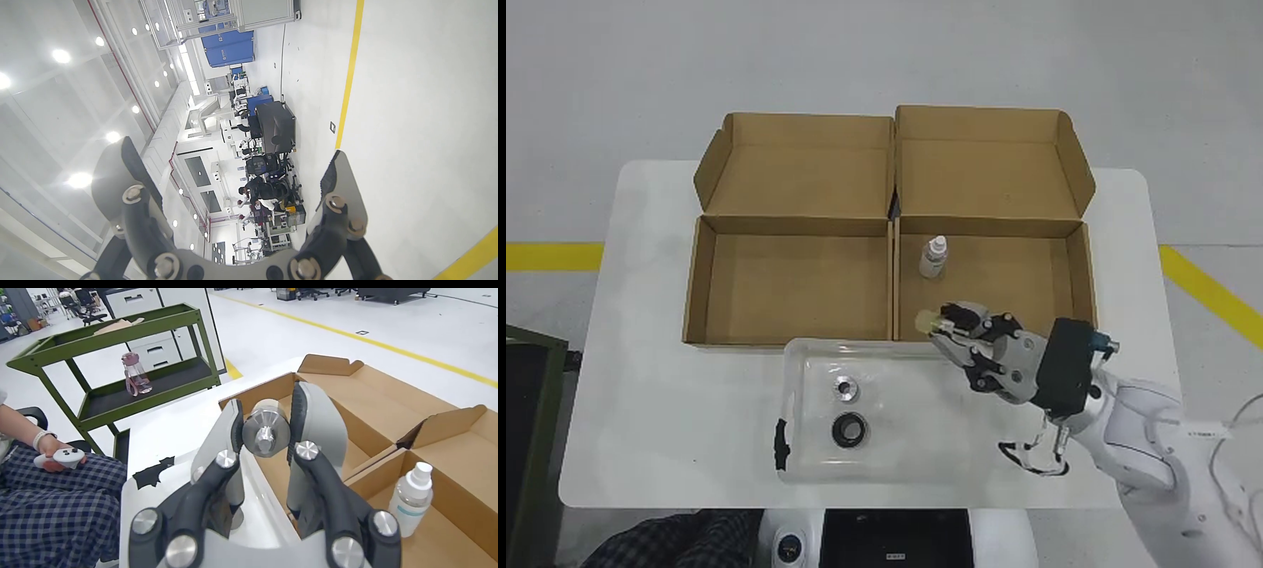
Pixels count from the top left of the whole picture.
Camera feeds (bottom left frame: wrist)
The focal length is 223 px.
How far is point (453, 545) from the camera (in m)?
0.28
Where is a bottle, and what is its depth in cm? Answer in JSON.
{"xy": [411, 499], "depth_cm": 24.5}
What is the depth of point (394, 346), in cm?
217.9
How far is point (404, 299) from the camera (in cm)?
365.6
